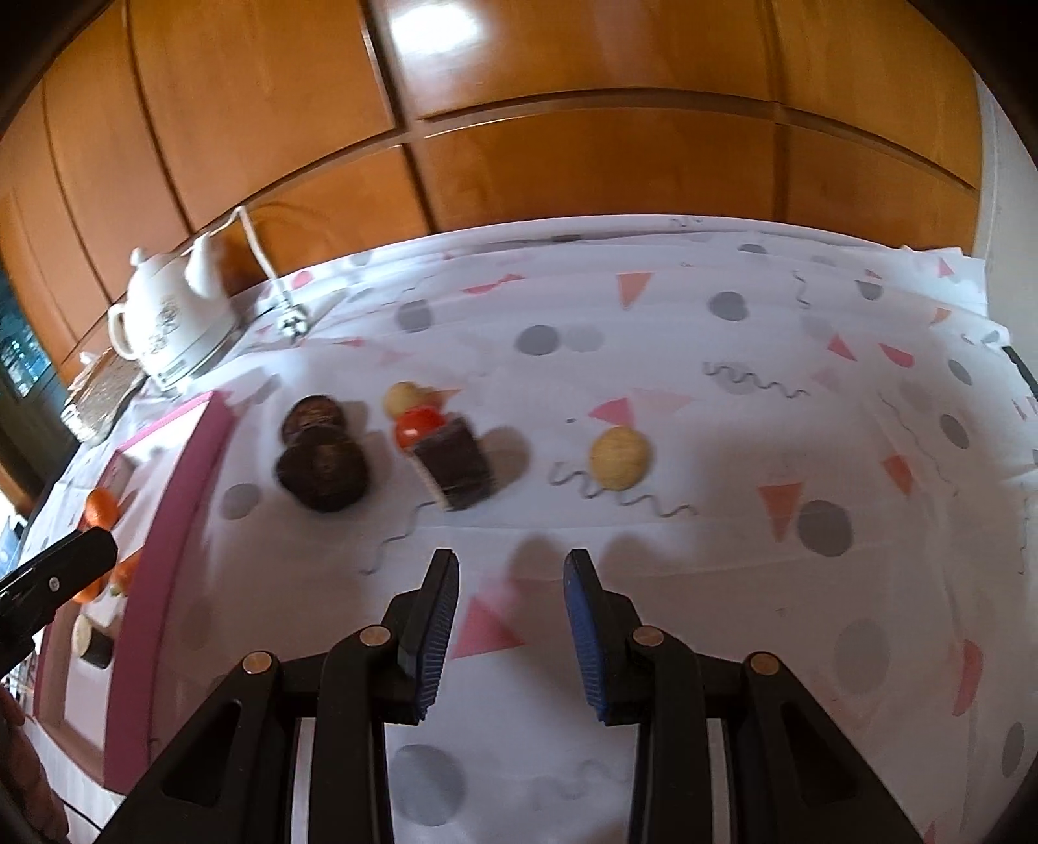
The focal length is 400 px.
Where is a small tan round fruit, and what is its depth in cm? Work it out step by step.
Pixel: (621, 455)
Edges: (593, 476), (647, 440)
Apparent size = √((647 - 593)² + (476 - 440)²) = 65 px
Real size ≈ 2.8 cm
Distance = focal length × real size / apparent size = 400 × 2.8 / 65 = 17.2 cm
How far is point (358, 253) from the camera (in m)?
0.385
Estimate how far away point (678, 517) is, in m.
0.157
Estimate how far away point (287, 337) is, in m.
0.361
